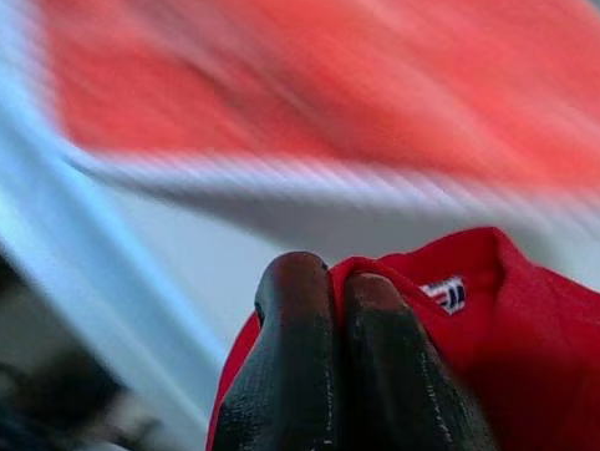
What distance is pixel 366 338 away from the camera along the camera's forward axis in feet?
0.224

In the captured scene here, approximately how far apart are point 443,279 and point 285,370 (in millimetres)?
71

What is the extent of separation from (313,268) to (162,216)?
16.9 centimetres

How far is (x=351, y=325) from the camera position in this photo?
0.073 meters

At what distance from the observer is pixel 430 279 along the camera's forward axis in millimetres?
122

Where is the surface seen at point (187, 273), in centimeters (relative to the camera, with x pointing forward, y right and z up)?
(24.1, -5.4, -2.3)

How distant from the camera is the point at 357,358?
0.220 feet

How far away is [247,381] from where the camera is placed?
6.3cm

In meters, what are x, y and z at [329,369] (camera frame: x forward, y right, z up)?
(0.062, 0.004, -0.018)

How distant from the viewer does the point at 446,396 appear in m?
0.060

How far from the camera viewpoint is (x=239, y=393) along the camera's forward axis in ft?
0.205

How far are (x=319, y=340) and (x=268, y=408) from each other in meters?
0.012

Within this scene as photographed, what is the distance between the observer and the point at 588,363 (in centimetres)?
9.2

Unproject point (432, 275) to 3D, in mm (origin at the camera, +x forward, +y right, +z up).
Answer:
(122, 32, -12)

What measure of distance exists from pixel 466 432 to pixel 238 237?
0.663 ft

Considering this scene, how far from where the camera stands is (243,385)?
6.3cm
